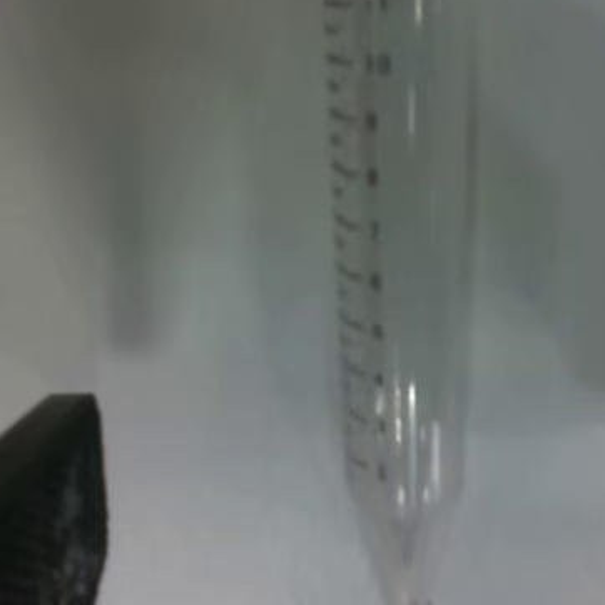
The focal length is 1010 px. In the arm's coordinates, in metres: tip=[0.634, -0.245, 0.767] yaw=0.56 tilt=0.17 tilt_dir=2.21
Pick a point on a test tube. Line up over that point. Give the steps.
Test tube: at (391, 223)
Spot straight below the gripper: (365, 384)
Gap right in the image ≈ 0.003 m
Gap up in the image ≈ 0.024 m
Image right, in the arm's axes = (cos(yaw), sin(yaw)) = (cos(0.56), sin(0.56)) = (0.847, 0.531)
Image up, in the arm's axes = (-sin(yaw), cos(yaw)) = (-0.531, 0.847)
Move = gap right × image right + gap up × image up = 0.003 × (0.847, 0.531) + 0.024 × (-0.531, 0.847) = (-0.010, 0.022) m
Target = tip + move = (0.634, -0.245) + (-0.010, 0.022) = (0.624, -0.223) m
Length of the move = √((-0.010)² + 0.022²) = 0.024 m
Lined up to begin with (within 0.02 m)? 0.024 ≥ 0.02, so no
